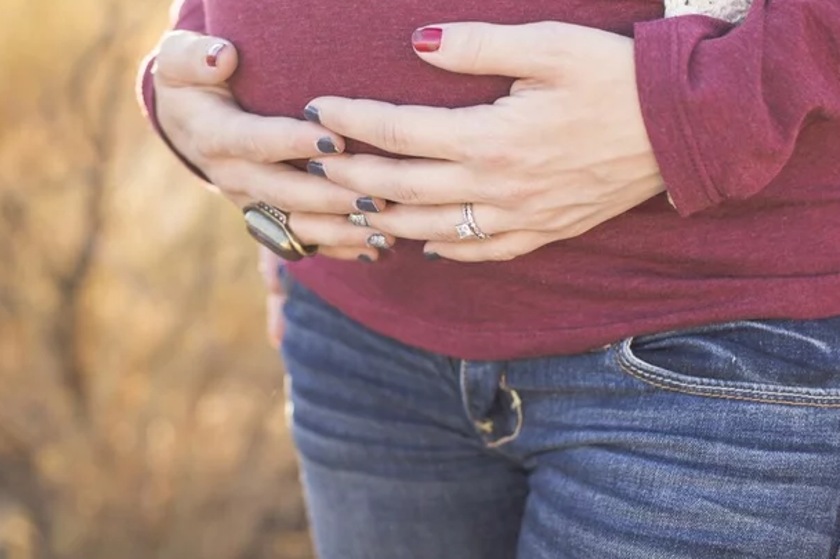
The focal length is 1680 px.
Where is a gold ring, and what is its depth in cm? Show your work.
Position in the image: (275, 232)
Edge pixels: (245, 206), (306, 257)
Span in pixels = sqrt((306 - 245)^2 + (257 - 206)^2) = 80 px
Physical span ≈ 4.3 cm
Distance from the camera = focal length * physical span / span in pixels = 1680 * 4.3 / 80 = 90.3 cm
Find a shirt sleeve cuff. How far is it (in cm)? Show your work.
Position in the image: (670, 118)
Edge pixels: (647, 22), (692, 214)
Span in pixels = sqrt((692 - 647)^2 + (214 - 22)^2) = 197 px
Physical span ≈ 9.2 cm
Distance from the camera = focal length * physical span / span in pixels = 1680 * 9.2 / 197 = 78.5 cm
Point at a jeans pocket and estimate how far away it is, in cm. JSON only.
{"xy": [757, 359], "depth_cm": 83.1}
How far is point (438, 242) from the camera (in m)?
0.854
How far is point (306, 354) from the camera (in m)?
1.025
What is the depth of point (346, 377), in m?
0.995
